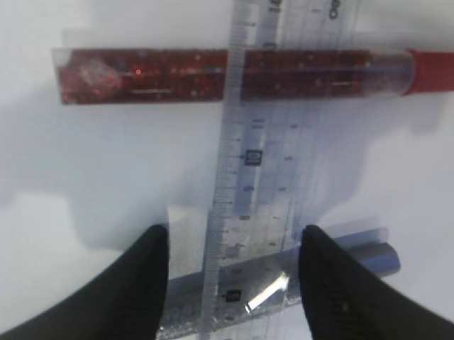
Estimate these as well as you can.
The red glitter glue tube is located 0.07 meters from the end effector's fingertips.
